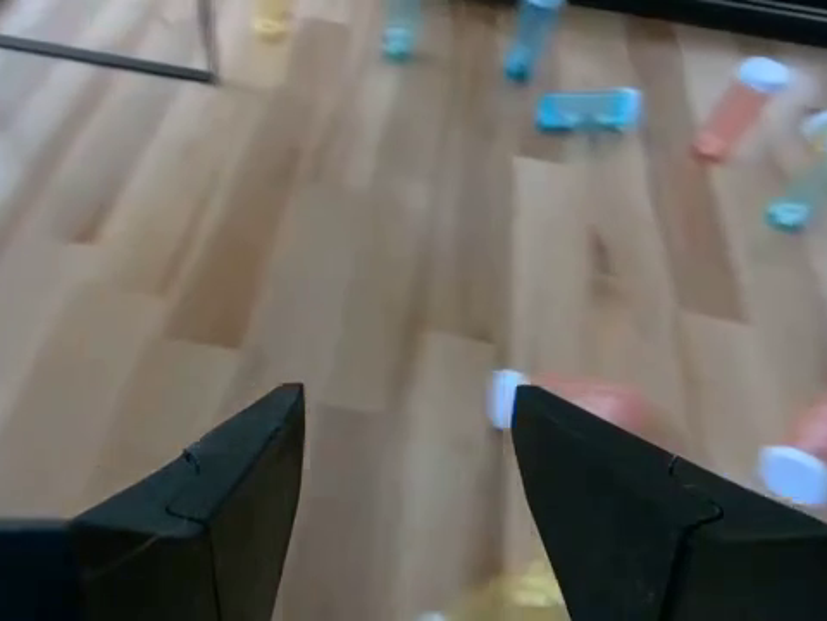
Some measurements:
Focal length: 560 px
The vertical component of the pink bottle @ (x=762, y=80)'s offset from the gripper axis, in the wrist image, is 2.9 inches up.
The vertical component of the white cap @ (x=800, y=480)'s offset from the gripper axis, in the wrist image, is 3.7 inches down.
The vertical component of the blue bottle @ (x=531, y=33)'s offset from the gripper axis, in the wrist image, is 4.2 inches up.
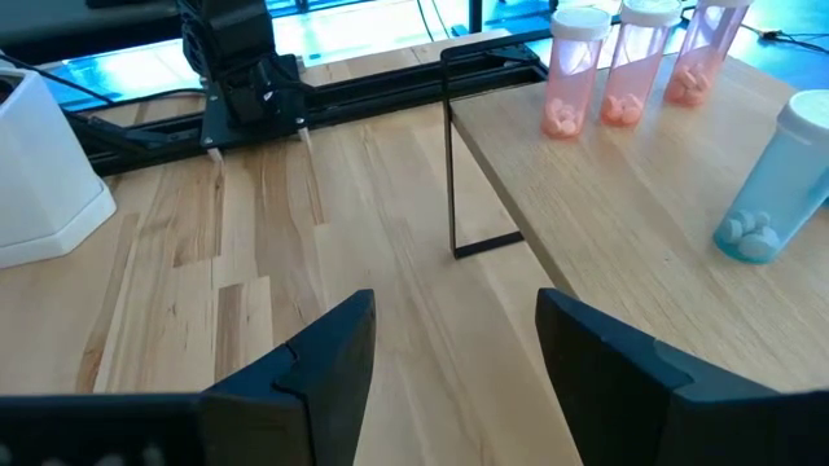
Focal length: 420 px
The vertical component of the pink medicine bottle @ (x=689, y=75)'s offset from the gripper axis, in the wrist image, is 2.2 inches up.
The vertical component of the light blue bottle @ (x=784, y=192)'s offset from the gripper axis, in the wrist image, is 0.7 inches up.
